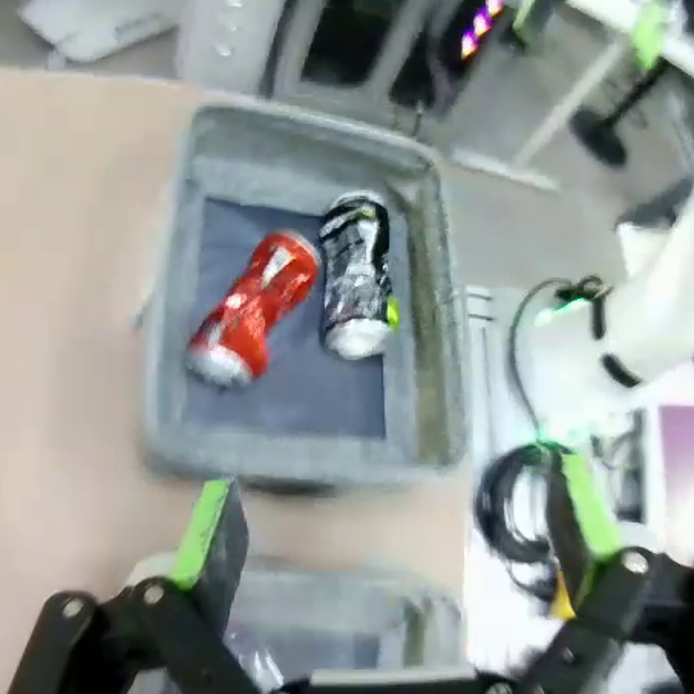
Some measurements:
To move the view from the red can at (225, 350) over to the crushed black-and-silver drink can at (359, 302), should the camera pan right or left?

Right

If this picture were rotated 180 degrees, would the crushed black-and-silver drink can at (359, 302) end up to the left or right of the red can at (225, 350)?

Left

